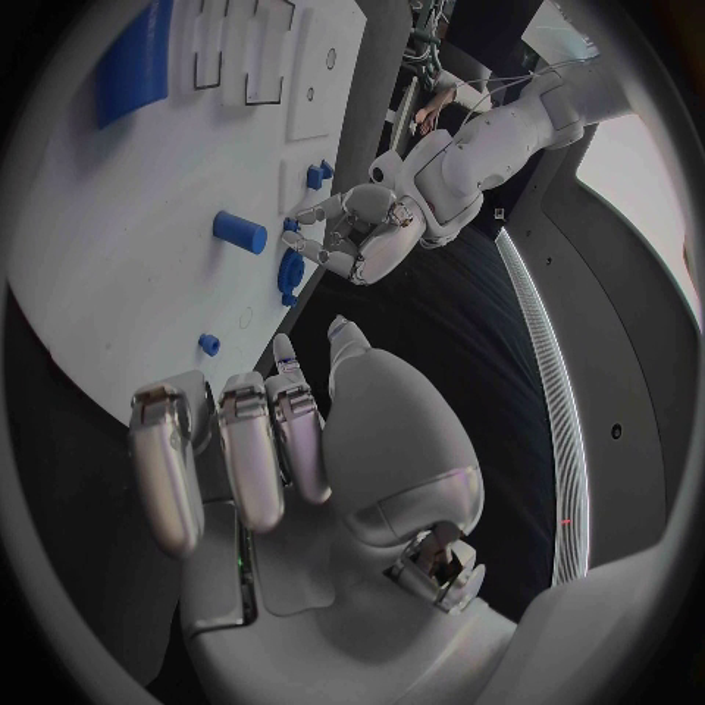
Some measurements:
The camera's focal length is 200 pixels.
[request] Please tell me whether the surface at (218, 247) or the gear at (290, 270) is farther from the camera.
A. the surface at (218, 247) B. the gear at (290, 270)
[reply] B. the gear at (290, 270)
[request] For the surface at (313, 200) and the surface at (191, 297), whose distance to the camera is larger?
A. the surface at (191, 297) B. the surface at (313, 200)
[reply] B. the surface at (313, 200)
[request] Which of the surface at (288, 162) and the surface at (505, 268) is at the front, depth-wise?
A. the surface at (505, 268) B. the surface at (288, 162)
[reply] B. the surface at (288, 162)
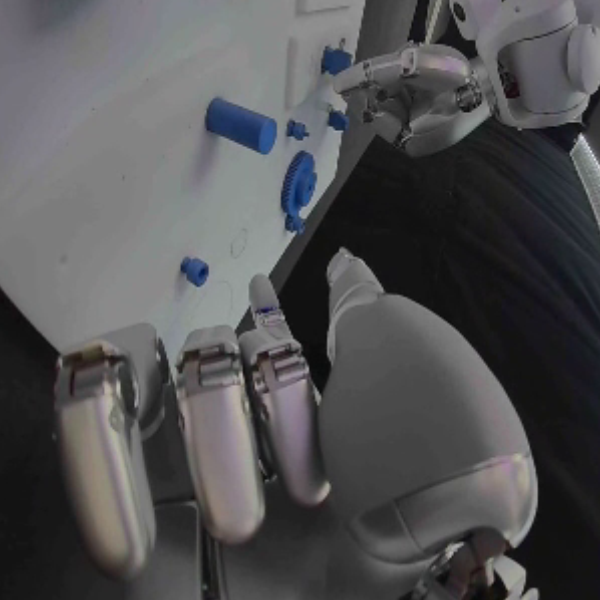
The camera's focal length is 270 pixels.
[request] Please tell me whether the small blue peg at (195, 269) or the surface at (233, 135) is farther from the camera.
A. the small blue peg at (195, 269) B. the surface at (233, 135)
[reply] A. the small blue peg at (195, 269)
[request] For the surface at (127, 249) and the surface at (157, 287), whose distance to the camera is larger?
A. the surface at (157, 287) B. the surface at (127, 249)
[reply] A. the surface at (157, 287)
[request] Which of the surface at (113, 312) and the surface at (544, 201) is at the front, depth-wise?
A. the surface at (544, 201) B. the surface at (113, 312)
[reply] B. the surface at (113, 312)
